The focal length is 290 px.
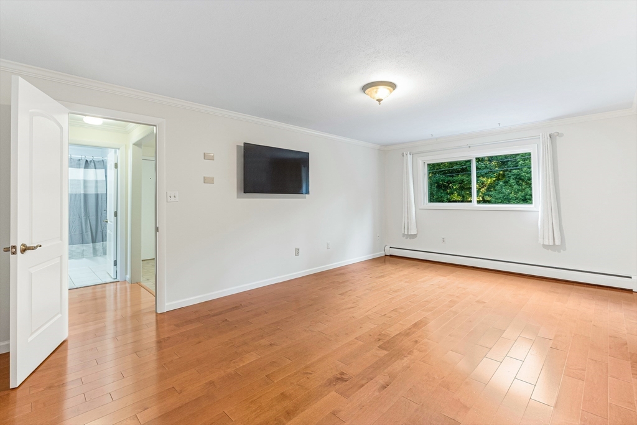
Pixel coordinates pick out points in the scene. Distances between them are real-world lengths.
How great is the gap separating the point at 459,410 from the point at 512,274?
157 inches

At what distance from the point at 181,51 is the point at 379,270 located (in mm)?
4297

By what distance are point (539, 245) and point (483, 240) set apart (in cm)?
82

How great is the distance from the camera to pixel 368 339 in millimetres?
2623

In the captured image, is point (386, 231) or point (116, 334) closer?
point (116, 334)

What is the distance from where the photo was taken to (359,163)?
19.6 feet

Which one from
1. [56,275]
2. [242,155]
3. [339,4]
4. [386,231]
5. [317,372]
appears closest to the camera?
[339,4]

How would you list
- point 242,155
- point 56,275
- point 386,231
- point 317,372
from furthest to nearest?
1. point 386,231
2. point 242,155
3. point 56,275
4. point 317,372

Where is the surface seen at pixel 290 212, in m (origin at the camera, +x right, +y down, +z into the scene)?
(-0.45, 0.00, 4.62)

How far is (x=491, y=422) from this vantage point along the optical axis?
1.62 meters

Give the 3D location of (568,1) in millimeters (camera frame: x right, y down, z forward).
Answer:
(1525, -1287, 1761)

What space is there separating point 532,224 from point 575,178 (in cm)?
88

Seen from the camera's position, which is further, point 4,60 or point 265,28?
point 4,60

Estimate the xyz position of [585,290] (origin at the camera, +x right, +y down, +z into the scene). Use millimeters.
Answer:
(3686, 1084, 3988)

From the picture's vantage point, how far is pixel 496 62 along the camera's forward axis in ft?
8.36

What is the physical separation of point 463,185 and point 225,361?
17.0 feet

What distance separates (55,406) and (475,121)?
18.0 feet

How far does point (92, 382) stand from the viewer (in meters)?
2.01

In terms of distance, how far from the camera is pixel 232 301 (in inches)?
143

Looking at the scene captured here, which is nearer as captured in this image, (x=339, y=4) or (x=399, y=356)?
(x=339, y=4)

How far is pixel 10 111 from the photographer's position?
8.01 feet

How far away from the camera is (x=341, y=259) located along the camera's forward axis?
18.3 ft

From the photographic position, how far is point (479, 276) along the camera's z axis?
478 centimetres
